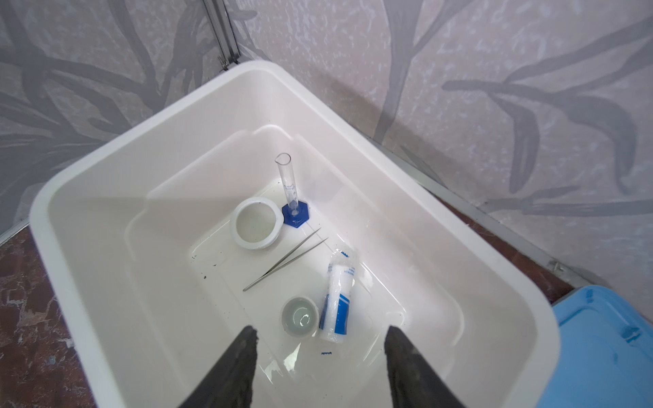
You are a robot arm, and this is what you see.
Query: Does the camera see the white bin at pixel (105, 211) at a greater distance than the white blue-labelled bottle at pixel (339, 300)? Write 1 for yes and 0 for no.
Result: 0
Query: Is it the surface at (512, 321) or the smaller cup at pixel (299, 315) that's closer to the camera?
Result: surface at (512, 321)
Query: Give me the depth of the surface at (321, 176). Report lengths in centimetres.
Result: 28.3
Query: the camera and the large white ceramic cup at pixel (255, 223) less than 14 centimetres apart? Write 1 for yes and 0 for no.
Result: 0
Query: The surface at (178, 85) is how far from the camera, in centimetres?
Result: 49.8
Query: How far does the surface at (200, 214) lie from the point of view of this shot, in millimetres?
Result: 307
